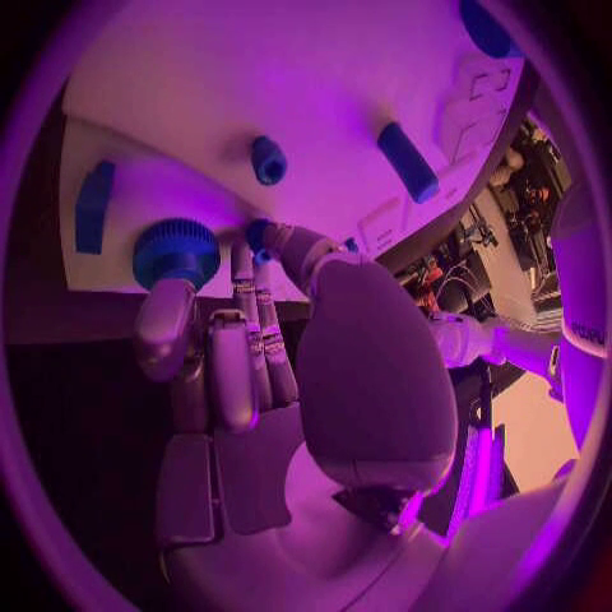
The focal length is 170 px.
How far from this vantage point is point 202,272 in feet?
0.356

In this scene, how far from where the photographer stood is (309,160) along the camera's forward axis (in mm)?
85

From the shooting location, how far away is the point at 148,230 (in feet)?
0.249

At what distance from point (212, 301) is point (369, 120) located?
0.209 metres

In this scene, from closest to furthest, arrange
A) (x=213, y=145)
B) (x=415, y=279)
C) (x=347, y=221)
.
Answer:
(x=213, y=145), (x=347, y=221), (x=415, y=279)

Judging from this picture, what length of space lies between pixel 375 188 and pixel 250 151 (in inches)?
4.31

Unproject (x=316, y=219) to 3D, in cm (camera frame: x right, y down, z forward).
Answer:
(1.4, -6.0, 14.4)

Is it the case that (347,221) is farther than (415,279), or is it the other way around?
(415,279)

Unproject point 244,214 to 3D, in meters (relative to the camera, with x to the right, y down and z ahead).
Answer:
(-0.038, -0.049, 0.107)

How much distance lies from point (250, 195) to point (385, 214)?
15.4cm

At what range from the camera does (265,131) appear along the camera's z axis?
6.2 cm

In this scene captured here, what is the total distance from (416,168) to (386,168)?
0.168 ft

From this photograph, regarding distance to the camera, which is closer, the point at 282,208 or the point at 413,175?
the point at 413,175

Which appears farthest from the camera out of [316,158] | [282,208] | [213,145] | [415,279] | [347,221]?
[415,279]

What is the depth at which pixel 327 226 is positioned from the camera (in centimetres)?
16.0

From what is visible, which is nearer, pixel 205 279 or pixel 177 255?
pixel 177 255

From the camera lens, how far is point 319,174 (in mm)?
97

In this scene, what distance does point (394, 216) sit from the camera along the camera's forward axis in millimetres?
186

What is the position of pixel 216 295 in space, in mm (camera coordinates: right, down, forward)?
(-95, -10, 183)

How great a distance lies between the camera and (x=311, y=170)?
0.305 feet

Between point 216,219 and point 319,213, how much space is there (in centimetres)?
8.2

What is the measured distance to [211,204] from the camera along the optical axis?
8.8cm

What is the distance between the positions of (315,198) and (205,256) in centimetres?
8.5
